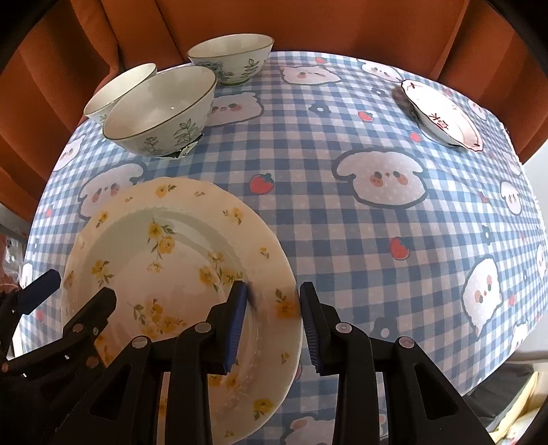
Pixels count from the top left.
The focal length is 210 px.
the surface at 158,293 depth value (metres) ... 0.134
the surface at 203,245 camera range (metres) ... 0.137
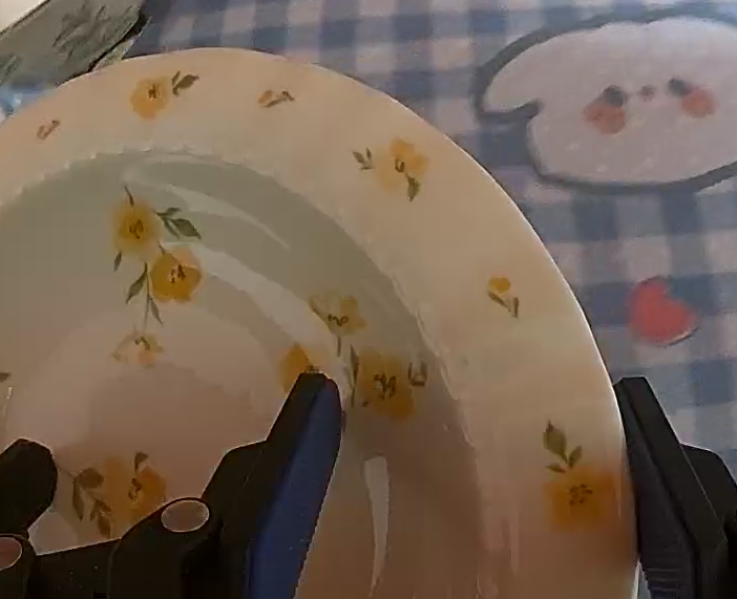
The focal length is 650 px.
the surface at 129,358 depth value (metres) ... 0.152
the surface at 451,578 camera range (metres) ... 0.102
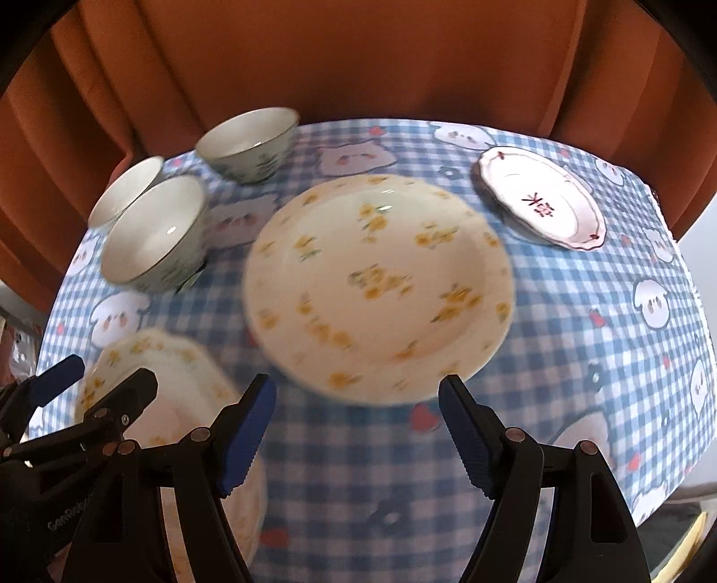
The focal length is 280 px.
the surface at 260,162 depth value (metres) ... 0.246
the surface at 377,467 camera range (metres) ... 0.164
